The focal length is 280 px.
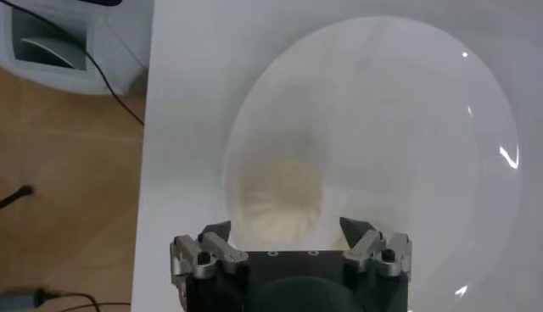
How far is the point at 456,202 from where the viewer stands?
0.306 metres

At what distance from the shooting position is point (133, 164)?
979 millimetres

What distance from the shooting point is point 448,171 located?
301mm

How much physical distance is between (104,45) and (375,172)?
29.52 inches

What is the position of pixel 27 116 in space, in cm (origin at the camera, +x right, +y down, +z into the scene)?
(-81.8, -14.8, 91.8)

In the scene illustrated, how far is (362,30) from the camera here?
0.891 ft

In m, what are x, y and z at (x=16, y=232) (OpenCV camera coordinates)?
(-0.881, 0.245, 0.948)

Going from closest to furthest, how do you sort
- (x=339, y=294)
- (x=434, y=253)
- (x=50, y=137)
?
1. (x=339, y=294)
2. (x=434, y=253)
3. (x=50, y=137)

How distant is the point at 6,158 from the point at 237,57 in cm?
108.6

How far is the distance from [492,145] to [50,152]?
1.183 meters

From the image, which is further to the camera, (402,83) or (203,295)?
(402,83)

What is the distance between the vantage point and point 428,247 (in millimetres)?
307

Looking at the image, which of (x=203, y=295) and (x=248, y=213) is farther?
(x=248, y=213)

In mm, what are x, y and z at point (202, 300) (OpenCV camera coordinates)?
(-33, 65, 131)

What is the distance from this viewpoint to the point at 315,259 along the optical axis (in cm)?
15.8

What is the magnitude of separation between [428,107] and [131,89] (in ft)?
2.572

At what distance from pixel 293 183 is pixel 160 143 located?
0.431 ft

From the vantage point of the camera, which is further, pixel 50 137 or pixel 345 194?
pixel 50 137

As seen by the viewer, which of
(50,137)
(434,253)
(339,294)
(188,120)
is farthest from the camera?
(50,137)

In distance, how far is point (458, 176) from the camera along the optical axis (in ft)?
0.996

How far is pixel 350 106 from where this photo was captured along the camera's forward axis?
0.278m

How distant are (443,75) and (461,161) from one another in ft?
0.310

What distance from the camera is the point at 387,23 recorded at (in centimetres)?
27.6
